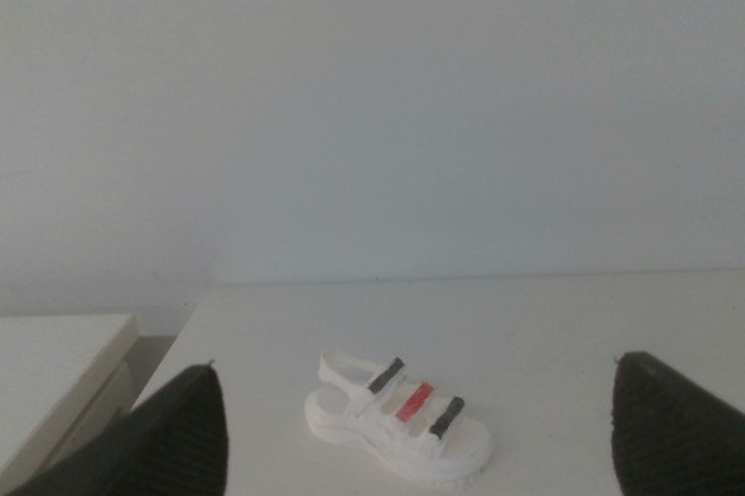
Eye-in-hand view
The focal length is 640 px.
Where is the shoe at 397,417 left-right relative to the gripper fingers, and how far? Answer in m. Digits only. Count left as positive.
0.004
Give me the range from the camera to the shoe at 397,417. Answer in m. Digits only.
0.385
